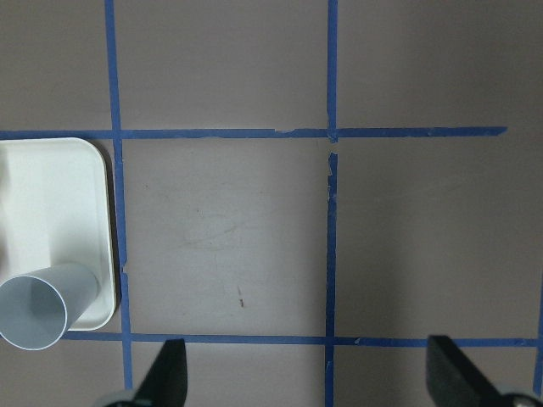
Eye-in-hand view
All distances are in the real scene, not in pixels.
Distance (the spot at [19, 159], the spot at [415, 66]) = 17.5 inches
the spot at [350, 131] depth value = 16.8 inches
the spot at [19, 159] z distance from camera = 17.5 inches
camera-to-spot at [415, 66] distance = 16.2 inches
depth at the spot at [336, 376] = 18.6 inches
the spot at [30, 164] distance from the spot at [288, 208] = 11.5 inches
